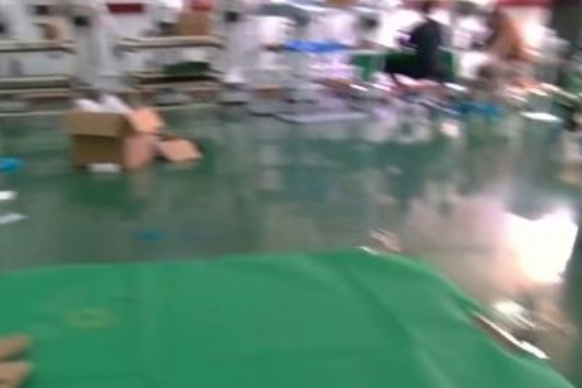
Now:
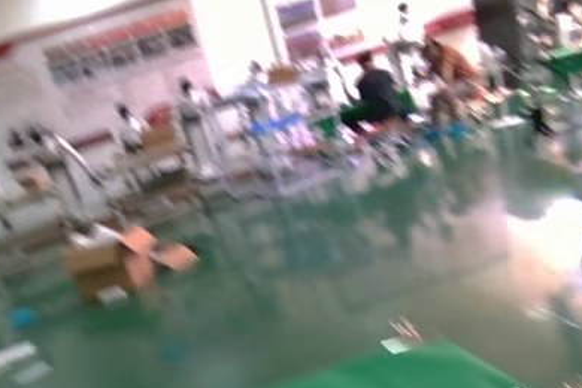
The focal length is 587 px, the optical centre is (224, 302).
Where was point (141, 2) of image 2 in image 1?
out of view
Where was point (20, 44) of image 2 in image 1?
out of view
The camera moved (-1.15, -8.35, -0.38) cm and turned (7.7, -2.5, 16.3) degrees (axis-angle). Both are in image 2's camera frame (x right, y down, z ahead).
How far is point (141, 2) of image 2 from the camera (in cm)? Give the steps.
Same point in image 1: out of view, so can't triangulate
Estimated depth ≈ 669.7 cm
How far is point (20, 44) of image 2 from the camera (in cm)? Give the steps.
Same point in image 1: out of view, so can't triangulate
Estimated depth ≈ 666.1 cm
